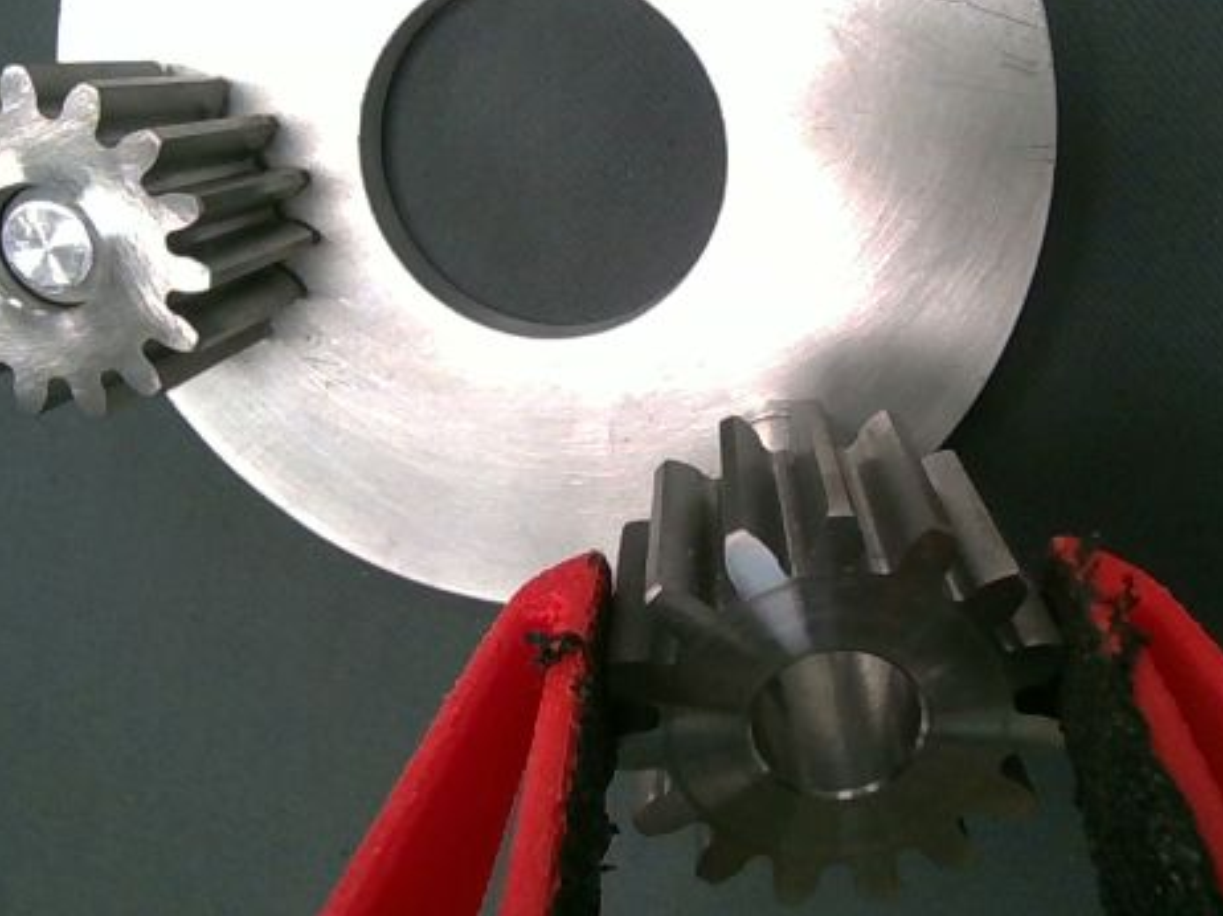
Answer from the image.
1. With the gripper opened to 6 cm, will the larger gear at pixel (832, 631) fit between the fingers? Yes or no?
Yes
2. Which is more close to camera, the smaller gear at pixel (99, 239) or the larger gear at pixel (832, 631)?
The closer one is the larger gear.
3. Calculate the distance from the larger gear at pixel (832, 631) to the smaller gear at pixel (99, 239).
Straight line: 9.5 cm.
